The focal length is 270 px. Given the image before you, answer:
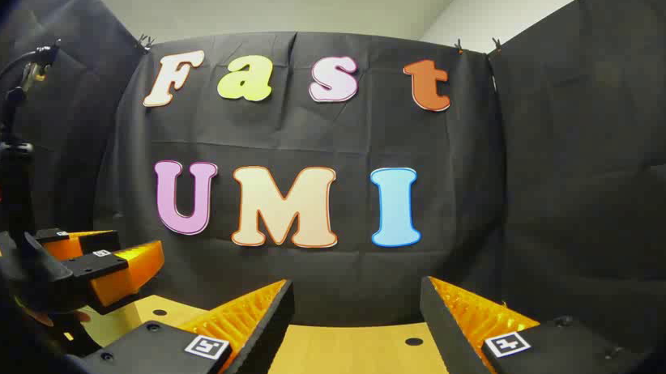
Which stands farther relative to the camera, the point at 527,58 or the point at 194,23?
the point at 194,23

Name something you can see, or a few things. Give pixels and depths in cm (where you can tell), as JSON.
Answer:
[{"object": "cable", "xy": [2, 72]}, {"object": "table", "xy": [343, 370], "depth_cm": 53.8}]

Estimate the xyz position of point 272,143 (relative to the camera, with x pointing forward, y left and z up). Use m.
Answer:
(0.915, 0.213, 0.174)

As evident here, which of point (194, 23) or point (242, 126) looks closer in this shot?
point (242, 126)

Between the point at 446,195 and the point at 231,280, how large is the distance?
807 mm

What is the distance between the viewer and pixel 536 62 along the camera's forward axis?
0.687 m

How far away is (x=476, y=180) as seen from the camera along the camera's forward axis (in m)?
0.856

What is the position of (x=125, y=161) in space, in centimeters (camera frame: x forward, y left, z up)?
(88.0, 89.8, 11.9)

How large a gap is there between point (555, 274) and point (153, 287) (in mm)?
1436

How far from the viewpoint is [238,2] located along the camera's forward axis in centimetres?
154.8

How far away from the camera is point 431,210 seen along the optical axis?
84.5 cm

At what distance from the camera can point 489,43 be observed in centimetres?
106.9

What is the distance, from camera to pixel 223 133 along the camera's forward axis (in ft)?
3.012

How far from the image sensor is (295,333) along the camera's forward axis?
0.753m

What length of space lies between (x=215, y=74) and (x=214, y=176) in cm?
53.4

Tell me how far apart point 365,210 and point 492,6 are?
1.560m

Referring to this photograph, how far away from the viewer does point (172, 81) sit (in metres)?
0.968
